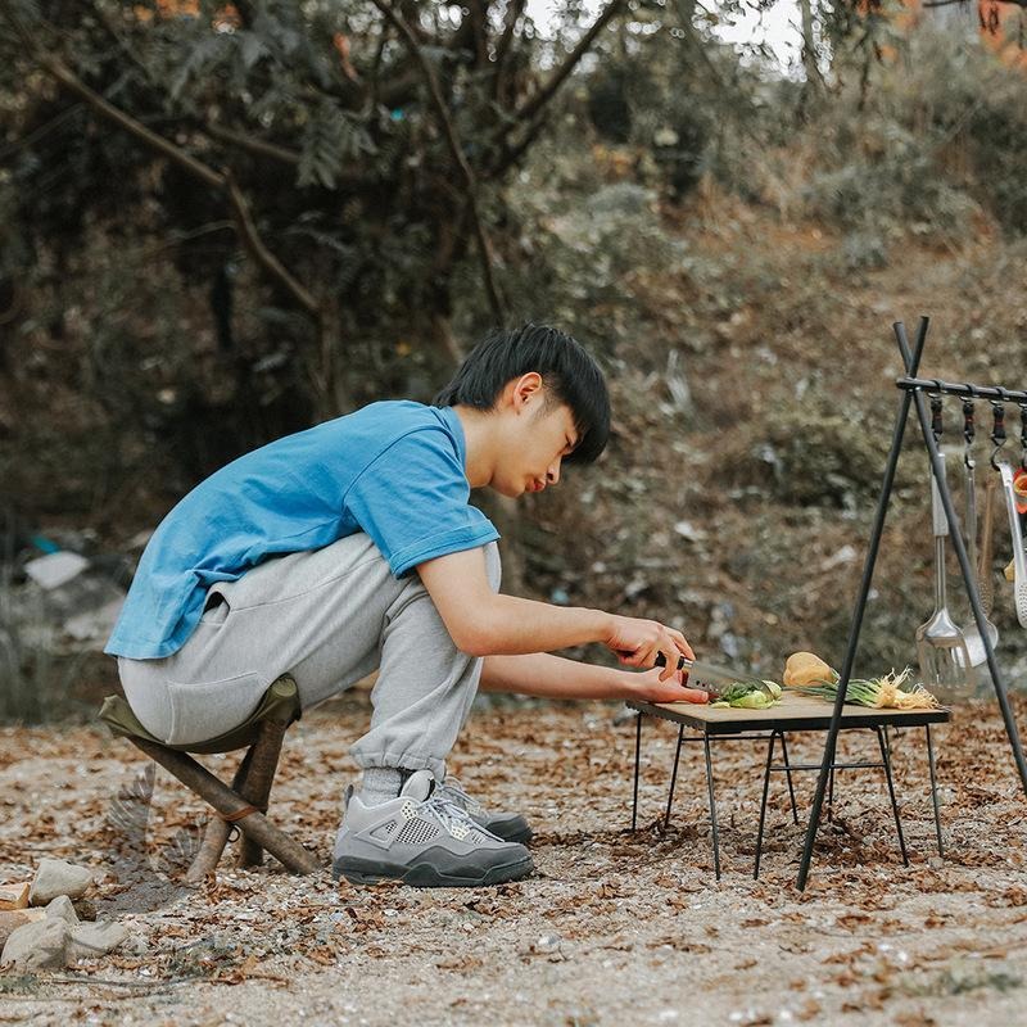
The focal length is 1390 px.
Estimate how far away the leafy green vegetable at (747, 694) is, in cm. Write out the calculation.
Edges: (714, 697), (781, 697)
Actual size: about 12.7 cm
Size in pixels = 781 - 714 = 67 px
Depth = focal length * actual size / size in pixels = 1390 * 12.7 / 67 = 263.5 cm
